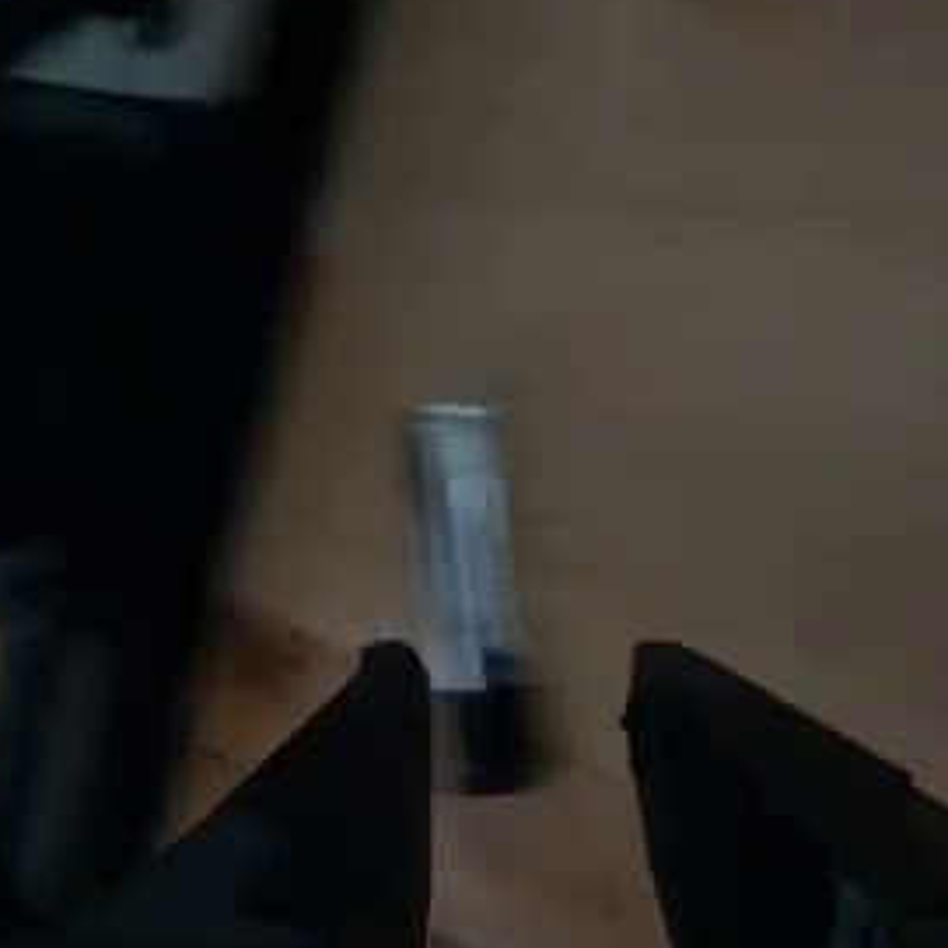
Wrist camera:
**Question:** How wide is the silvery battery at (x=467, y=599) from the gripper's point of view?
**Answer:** 0.011 m

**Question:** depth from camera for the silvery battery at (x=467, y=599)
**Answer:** 0.132 m

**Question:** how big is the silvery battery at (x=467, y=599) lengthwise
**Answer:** 0.045 m

